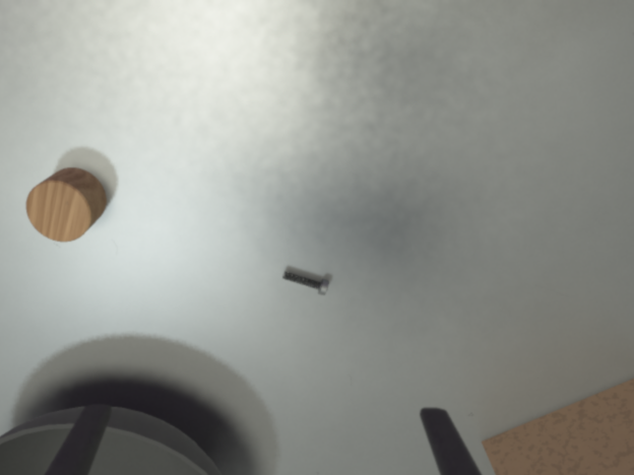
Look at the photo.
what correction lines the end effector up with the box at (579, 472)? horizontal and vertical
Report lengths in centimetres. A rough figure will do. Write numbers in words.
Eighteen centimetres right and fourteen centimetres down
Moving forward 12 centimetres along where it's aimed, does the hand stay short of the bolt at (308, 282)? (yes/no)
Yes
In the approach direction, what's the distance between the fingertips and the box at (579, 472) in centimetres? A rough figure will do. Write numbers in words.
Twelve centimetres
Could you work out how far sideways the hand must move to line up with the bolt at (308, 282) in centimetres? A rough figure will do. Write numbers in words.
Two centimetres right
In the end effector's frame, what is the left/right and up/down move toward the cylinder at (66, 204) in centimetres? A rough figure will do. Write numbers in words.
Ten centimetres left and one centimetre up
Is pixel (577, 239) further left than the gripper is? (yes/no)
No
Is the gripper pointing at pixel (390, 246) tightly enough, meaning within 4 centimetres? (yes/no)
No
